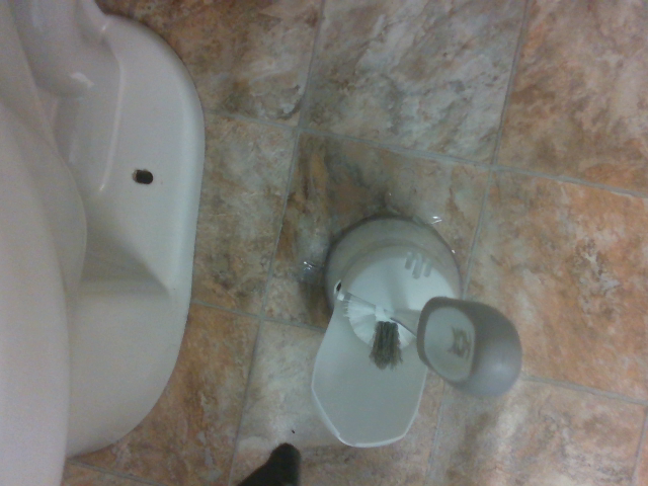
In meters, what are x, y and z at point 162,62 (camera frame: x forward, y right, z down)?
(0.564, -0.143, -0.166)

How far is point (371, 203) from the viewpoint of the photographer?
0.57 m

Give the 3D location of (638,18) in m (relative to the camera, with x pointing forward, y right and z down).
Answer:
(0.549, 0.282, -0.200)

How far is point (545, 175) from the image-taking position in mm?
559

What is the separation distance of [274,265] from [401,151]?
159 mm

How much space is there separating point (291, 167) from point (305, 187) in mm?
23

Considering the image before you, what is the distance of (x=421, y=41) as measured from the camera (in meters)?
0.56

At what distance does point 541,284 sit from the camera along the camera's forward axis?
559 mm

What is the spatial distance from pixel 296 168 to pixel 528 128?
214mm

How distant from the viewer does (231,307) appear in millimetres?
584

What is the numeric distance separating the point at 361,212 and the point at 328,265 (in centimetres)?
6.0

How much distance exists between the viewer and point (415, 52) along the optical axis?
1.848 ft

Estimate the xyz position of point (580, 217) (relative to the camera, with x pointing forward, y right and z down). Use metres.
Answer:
(0.557, 0.234, -0.024)

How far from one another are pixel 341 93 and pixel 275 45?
2.98 inches

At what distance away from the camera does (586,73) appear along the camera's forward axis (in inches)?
21.78

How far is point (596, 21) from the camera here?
55.2 centimetres

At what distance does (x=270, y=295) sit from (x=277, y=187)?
102 millimetres

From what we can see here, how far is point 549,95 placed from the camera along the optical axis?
556 mm
